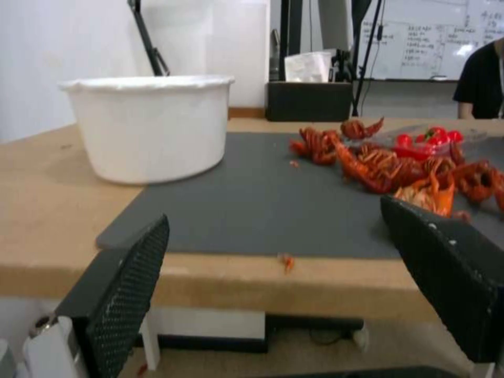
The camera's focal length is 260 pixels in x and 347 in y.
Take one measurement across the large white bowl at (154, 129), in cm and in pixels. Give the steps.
Actual size ≈ 18.1 cm
Edge pixels: (80, 132), (226, 127)
Apparent size = √((226 - 80)² + (132 - 127)²) = 146 px
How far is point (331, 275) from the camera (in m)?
0.186
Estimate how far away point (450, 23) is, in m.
2.276
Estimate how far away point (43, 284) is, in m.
0.197
